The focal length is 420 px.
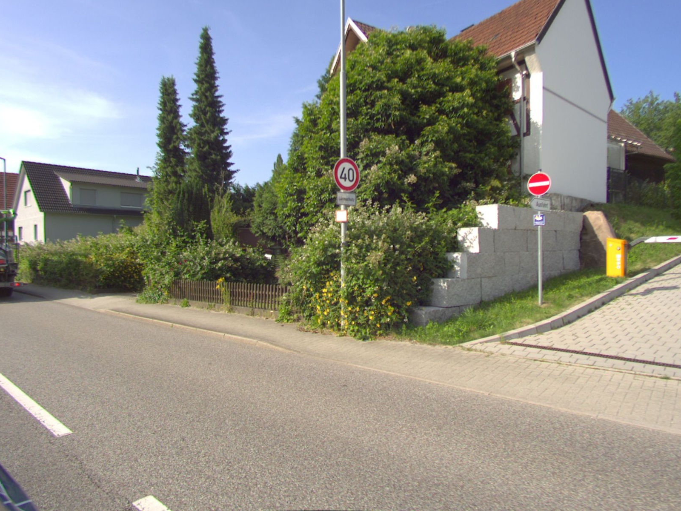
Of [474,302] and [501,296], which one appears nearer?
[474,302]

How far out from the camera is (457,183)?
12.5 m

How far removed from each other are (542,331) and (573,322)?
2.56ft

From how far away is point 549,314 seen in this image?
7353 mm

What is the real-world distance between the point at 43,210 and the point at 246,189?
15.7m

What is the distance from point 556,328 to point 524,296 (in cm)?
168

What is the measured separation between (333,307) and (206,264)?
7128 mm

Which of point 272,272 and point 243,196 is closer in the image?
point 272,272

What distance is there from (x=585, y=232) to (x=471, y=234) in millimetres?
5404

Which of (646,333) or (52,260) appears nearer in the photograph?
(646,333)

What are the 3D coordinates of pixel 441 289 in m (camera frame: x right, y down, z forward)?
(1.88, 0.63, 8.00)

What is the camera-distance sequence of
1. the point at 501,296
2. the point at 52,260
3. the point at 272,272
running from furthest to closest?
the point at 52,260 → the point at 272,272 → the point at 501,296

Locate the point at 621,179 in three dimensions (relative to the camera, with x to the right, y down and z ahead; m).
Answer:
(11.52, -3.03, 17.83)

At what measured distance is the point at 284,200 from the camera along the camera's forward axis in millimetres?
13635

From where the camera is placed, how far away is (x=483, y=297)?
8.71 metres

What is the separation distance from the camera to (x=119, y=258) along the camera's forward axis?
58.8 feet

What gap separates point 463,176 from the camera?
12445 millimetres

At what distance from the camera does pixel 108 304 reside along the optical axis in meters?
14.1

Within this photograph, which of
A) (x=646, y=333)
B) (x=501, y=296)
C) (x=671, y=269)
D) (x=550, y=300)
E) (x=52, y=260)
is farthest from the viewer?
(x=52, y=260)

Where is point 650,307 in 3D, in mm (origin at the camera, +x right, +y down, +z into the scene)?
(5562, 914, 7837)

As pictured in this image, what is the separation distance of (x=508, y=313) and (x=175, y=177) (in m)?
28.5

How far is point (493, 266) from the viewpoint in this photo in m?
8.94

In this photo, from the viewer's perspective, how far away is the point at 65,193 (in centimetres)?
3426
